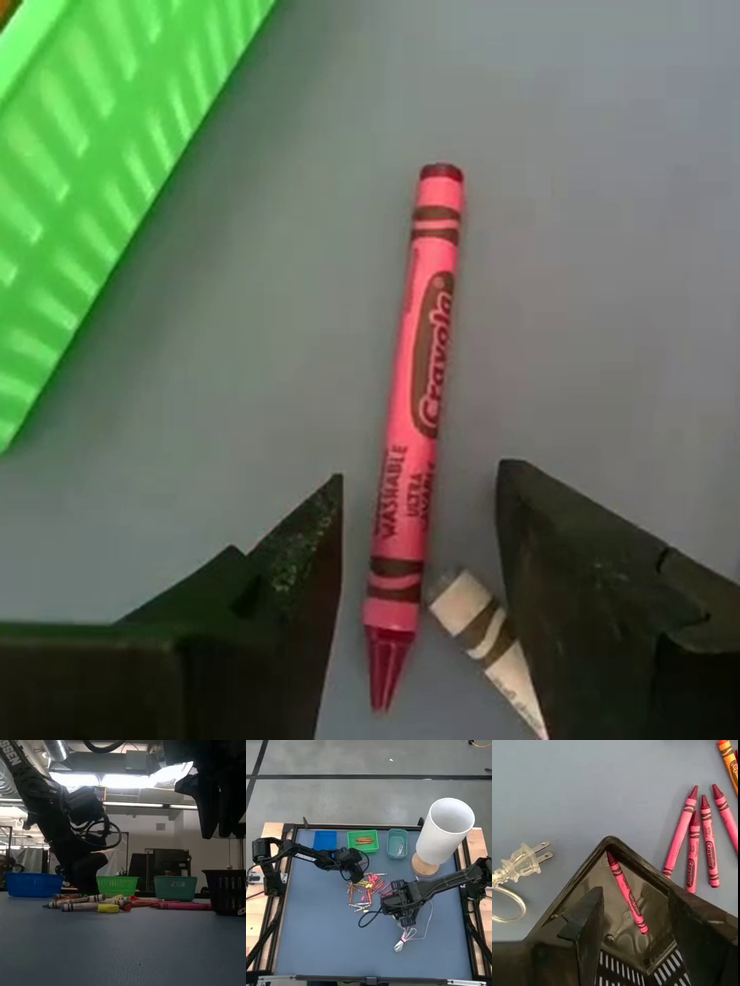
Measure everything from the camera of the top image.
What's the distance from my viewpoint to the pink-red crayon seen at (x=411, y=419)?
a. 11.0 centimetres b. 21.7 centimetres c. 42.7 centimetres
a

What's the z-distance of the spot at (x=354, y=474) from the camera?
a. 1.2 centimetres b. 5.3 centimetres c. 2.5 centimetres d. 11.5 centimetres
d

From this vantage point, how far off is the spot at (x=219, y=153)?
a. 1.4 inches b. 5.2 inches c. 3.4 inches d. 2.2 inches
b

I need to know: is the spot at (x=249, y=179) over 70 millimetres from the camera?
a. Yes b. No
a

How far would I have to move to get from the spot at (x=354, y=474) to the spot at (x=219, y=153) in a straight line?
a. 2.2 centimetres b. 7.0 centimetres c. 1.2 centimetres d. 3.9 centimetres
b

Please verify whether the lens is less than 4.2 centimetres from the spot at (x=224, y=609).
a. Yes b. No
b

